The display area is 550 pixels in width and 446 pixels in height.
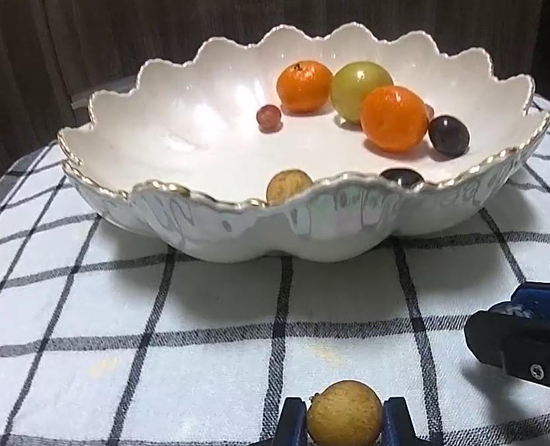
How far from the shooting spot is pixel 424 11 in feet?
2.30

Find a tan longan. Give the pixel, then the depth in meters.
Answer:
(342,418), 0.100 meters

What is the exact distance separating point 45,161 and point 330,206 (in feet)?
1.12

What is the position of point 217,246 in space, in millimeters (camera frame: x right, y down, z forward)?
(-23, 9, 157)

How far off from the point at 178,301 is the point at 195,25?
0.70 meters

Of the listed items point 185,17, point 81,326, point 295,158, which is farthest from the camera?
point 185,17

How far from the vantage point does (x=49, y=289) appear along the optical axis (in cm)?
20.8

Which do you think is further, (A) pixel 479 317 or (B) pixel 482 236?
(B) pixel 482 236

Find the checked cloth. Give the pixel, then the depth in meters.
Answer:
(53, 360), 0.168 meters

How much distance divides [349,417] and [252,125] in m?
0.26

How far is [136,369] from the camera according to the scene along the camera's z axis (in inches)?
6.31

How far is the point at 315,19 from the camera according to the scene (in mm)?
723

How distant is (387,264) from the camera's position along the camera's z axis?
0.620 ft

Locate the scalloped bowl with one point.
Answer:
(244,235)

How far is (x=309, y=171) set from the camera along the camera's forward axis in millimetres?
256

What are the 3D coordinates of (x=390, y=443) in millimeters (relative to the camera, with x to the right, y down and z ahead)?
(29, 57, 90)

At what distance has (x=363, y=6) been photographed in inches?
27.68

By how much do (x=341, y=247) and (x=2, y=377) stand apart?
18.0 centimetres

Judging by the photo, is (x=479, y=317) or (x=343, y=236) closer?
(x=479, y=317)

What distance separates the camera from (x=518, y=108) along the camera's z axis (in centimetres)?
20.3
